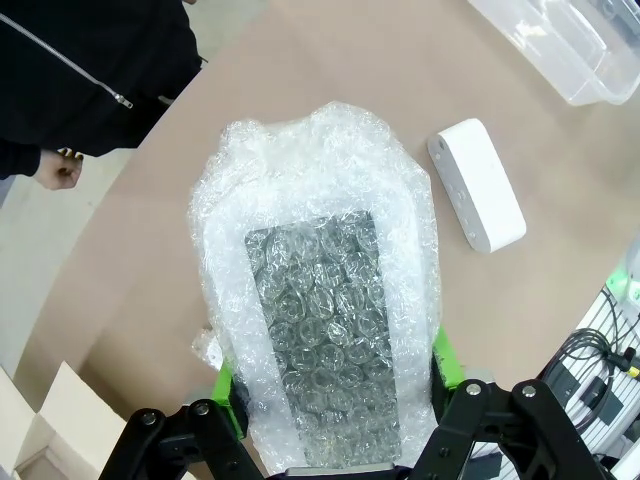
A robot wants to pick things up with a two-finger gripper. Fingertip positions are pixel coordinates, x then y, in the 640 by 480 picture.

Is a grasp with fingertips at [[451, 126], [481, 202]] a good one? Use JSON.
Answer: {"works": false, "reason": "finger_hits_object"}

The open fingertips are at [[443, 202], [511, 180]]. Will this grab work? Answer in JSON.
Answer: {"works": true}

